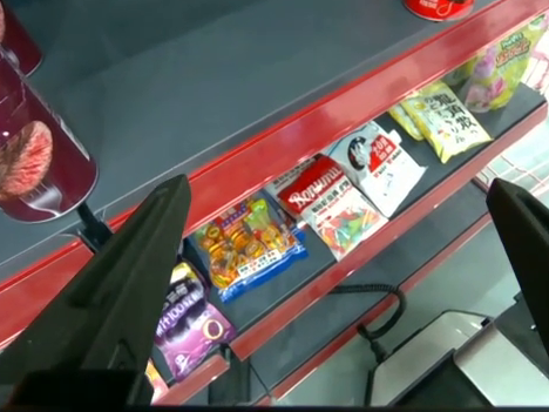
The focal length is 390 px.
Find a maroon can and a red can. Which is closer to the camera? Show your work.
Maroon can: at (12, 152), depth ≈ 21.2 cm
Red can: at (432, 8), depth ≈ 35.7 cm
Depths: 21.2 < 35.7
Closer: maroon can
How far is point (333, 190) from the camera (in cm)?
71.4
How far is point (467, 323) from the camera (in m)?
0.902
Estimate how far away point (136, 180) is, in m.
0.273
